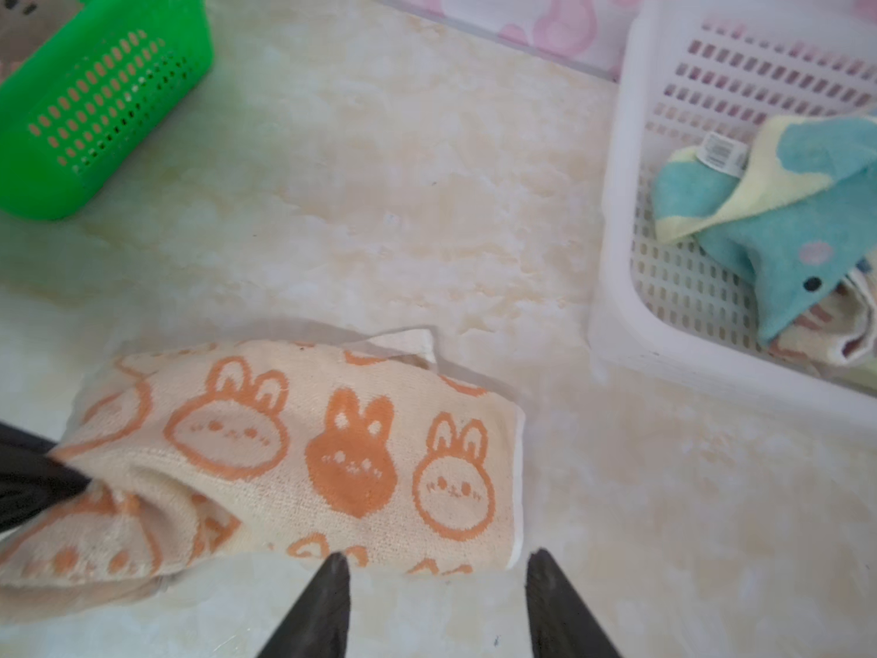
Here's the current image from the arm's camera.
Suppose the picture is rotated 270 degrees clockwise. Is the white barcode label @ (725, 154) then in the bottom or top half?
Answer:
top
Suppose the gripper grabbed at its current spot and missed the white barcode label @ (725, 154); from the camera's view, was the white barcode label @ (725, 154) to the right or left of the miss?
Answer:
right
